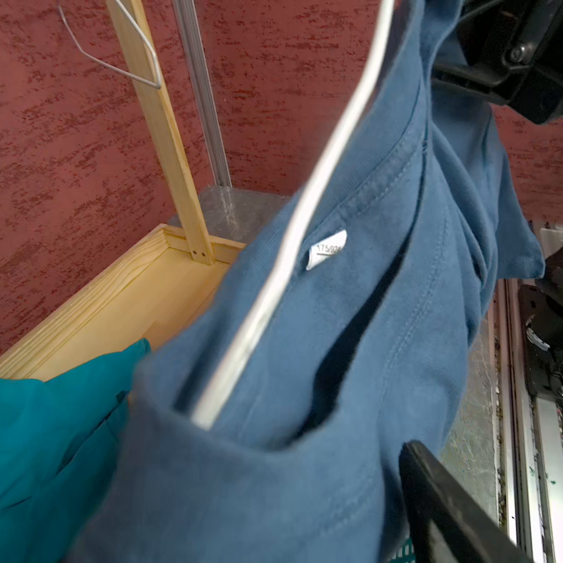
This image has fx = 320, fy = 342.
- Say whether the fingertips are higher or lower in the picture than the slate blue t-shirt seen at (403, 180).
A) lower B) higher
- A)
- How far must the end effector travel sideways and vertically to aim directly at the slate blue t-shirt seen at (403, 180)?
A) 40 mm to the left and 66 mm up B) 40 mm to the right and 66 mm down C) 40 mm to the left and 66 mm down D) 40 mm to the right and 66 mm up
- D)
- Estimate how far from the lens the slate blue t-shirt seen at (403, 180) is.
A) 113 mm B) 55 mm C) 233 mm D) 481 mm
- A)
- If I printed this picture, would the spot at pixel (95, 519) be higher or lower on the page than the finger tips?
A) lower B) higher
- A)
